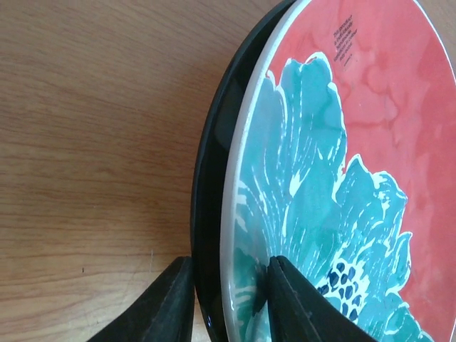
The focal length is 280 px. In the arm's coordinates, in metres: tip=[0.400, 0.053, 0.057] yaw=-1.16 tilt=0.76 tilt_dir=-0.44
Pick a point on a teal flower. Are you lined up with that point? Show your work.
Teal flower: at (333, 220)
Spot straight below the gripper: (229, 273)
Gap right in the image ≈ 0.059 m
Gap up in the image ≈ 0.013 m
Image right, in the arm's axes = (cos(yaw), sin(yaw)) = (cos(-1.16), sin(-1.16)) = (0.399, -0.917)
Image up, in the arm's axes = (-sin(yaw), cos(yaw)) = (0.917, 0.399)
Move = gap right * image right + gap up * image up = 0.059 * (0.399, -0.917) + 0.013 * (0.917, 0.399) = (0.035, -0.049) m
Goal = tip + move = (0.400, 0.053) + (0.035, -0.049) = (0.435, 0.004) m
Length of the move = sqrt(0.035^2 + (-0.049)^2) = 0.060 m
Lined up (within 0.02 m)? 0.060 >= 0.02, so no
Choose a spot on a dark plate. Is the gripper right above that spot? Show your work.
Dark plate: at (222, 117)
Spot straight below the gripper: (229, 273)
Gap right in the image ≈ -0.007 m
Gap up in the image ≈ 0.052 m
Image right, in the arm's axes = (cos(yaw), sin(yaw)) = (cos(-1.16), sin(-1.16)) = (0.399, -0.917)
Image up, in the arm's axes = (-sin(yaw), cos(yaw)) = (0.917, 0.399)
Move = gap right * image right + gap up * image up = -0.007 * (0.399, -0.917) + 0.052 * (0.917, 0.399) = (0.045, 0.027) m
Goal = tip + move = (0.400, 0.053) + (0.045, 0.027) = (0.445, 0.080) m
Length of the move = sqrt(0.045^2 + 0.027^2) = 0.052 m
Lined up (within 0.02 m)? 0.052 >= 0.02, so no
